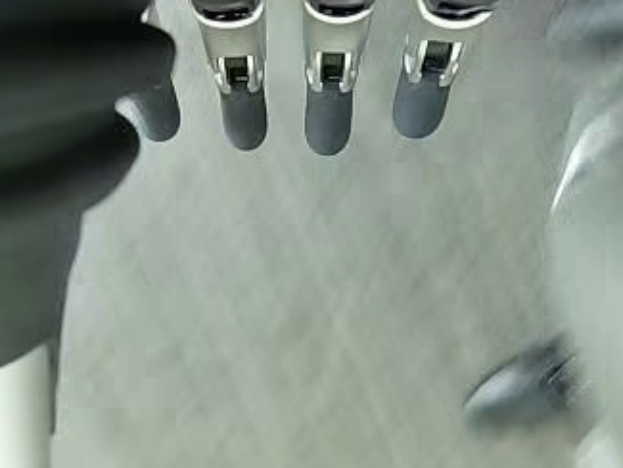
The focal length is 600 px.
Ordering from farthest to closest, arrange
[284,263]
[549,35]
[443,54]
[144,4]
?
[284,263], [549,35], [443,54], [144,4]

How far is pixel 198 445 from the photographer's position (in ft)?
2.55

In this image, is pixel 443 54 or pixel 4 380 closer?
pixel 4 380

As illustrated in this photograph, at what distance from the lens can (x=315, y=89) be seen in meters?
0.18

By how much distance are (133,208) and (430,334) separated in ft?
1.22

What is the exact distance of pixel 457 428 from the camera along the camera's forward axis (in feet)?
2.32

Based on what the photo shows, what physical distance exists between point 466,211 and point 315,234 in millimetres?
163

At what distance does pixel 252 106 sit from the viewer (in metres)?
0.19

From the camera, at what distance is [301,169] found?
2.156 feet

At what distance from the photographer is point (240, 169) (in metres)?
0.67

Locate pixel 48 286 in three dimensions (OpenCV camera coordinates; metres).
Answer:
(-0.028, 0.006, 0.063)

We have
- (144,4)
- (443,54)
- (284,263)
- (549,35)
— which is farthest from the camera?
(284,263)

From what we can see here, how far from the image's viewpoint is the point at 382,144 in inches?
25.07

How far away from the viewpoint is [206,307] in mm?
723

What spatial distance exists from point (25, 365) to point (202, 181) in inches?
24.64

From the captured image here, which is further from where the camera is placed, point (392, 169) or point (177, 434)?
point (177, 434)

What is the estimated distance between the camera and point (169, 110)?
0.22 m

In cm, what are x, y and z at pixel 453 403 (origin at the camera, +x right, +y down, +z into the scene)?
(16.1, 19.4, 70.2)

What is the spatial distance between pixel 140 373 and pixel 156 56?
2.478 feet

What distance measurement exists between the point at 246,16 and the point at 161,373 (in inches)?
26.81

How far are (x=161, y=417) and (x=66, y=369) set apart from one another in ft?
0.47

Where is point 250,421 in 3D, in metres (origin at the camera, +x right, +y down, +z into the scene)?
(-0.077, 0.236, 0.755)
